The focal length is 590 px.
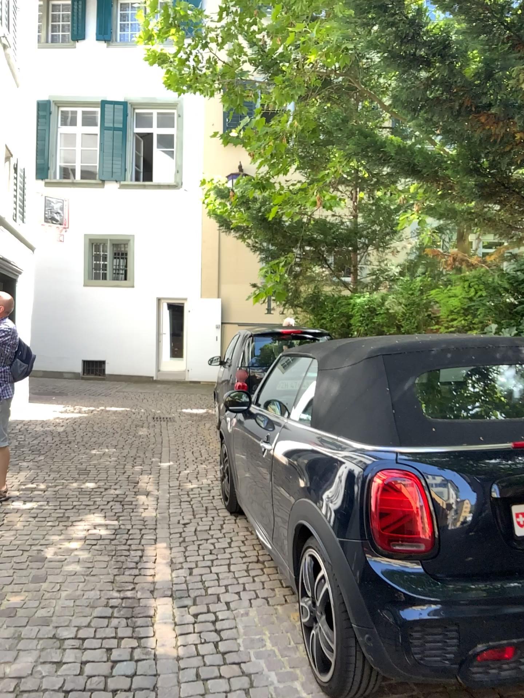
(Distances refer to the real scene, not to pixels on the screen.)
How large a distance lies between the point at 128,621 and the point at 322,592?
45.8 inches

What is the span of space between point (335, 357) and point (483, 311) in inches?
93.5

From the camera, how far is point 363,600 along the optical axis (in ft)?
6.60

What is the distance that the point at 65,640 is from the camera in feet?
8.86

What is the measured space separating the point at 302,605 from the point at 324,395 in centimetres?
91

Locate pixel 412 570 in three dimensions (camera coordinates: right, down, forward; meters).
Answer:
(0.50, 0.75, 1.97)

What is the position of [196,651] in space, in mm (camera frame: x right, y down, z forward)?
(-301, 1378, 2648)

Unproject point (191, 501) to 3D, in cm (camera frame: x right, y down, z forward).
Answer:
(-61, 132, 498)

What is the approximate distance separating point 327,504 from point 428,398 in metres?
0.58

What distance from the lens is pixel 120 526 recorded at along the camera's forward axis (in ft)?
14.1

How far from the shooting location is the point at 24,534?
399 centimetres

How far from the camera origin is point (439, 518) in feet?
6.61

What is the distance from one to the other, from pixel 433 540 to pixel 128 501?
3.44 m

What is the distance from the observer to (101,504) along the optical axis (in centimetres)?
479

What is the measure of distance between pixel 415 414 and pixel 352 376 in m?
0.40

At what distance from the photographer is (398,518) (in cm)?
202

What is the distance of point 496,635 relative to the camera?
1.95 metres

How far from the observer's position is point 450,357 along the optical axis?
99.7 inches
